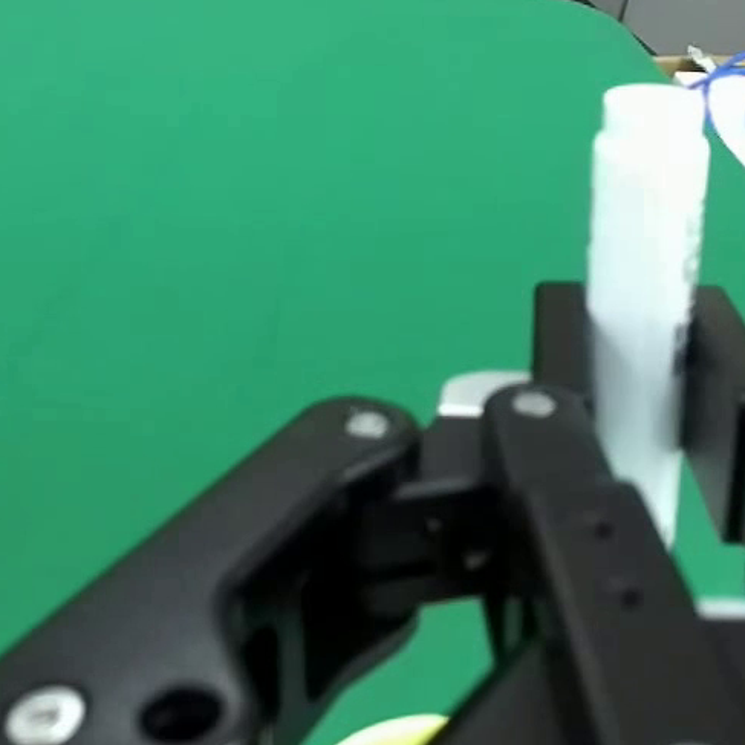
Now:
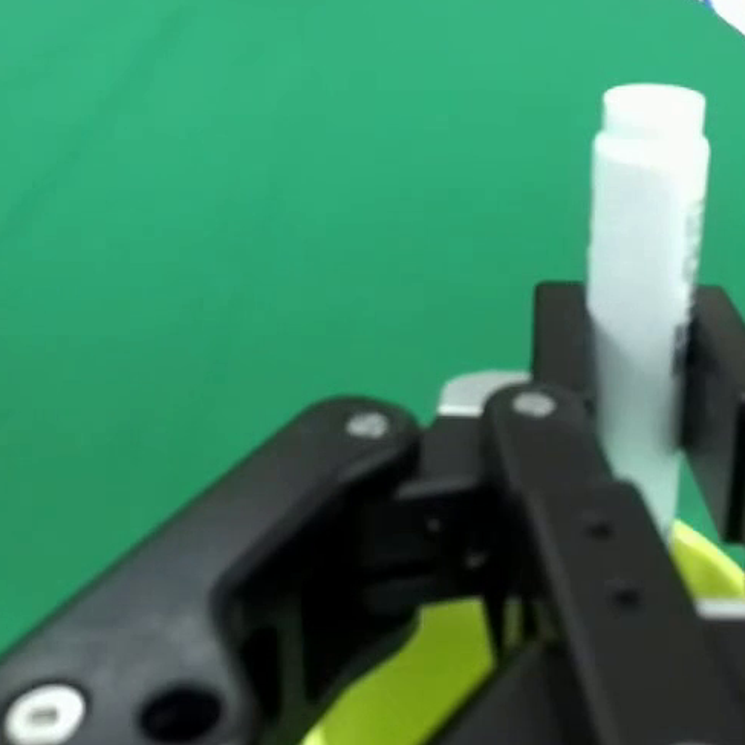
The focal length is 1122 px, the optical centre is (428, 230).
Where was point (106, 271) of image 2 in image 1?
[120, 388]
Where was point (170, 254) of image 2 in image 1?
[178, 373]
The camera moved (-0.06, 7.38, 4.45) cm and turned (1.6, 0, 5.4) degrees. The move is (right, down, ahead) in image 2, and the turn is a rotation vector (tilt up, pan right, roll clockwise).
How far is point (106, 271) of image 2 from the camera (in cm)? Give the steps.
Match in image 1: (120, 388)
Lens distortion: small
With the camera's turn undone = (120, 388) rotated by (-1.6, 0, -5.4) degrees = (136, 449)
Parallax in y = 449 - 271 = 178 px
Pixels from centre = 449 - 230 = 219 px
Depth = (focal length * move down - pixels from centre * move ahead) / parallax = (1122 * 7.38 - 219 * 4.45) / 178 = (8280.36 - 974.55) / 178 = 7305.81 / 178 = 41.0 cm
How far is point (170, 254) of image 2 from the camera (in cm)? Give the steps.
Match in image 1: (178, 373)
Lens distortion: small
With the camera's turn undone = (178, 373) rotated by (-1.6, 0, -5.4) degrees = (193, 428)
Parallax in y = 428 - 254 = 174 px
Pixels from centre = 428 - 230 = 198 px
Depth = (focal length * move down - pixels from centre * move ahead) / parallax = (1122 * 7.38 - 198 * 4.45) / 174 = (8280.36 - 881.1) / 174 = 7399.26 / 174 = 42.5 cm
